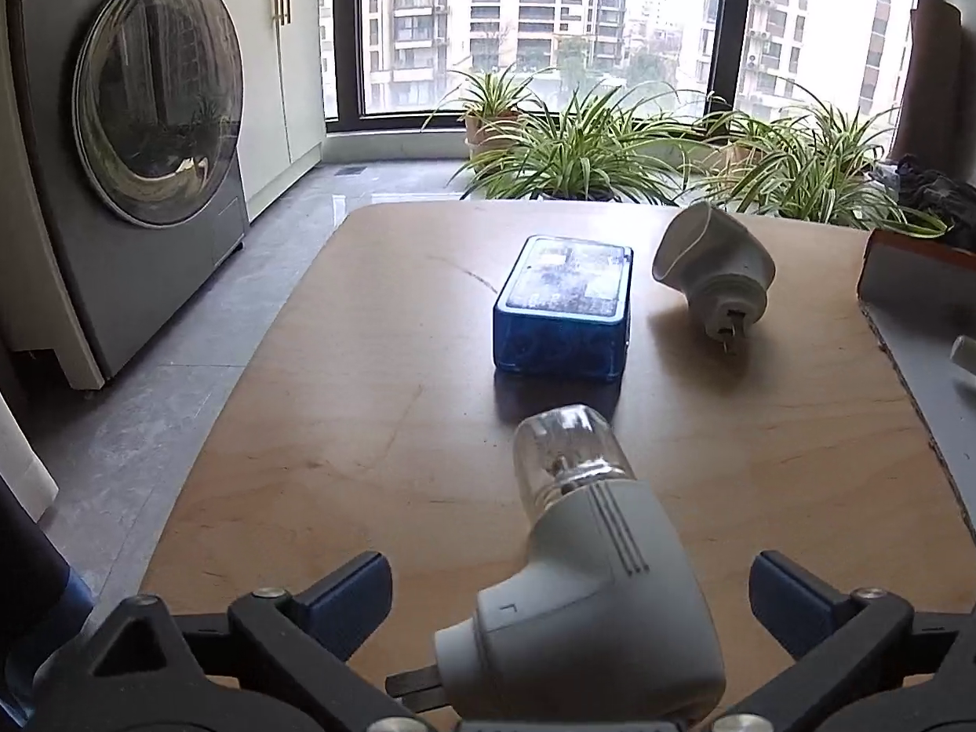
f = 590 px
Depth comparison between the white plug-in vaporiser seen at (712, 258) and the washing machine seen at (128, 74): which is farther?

The washing machine

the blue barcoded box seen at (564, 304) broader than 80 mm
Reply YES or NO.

NO

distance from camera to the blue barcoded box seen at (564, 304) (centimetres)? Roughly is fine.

About 25 cm

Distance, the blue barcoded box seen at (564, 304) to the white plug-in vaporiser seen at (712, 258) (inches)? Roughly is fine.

About 3 in

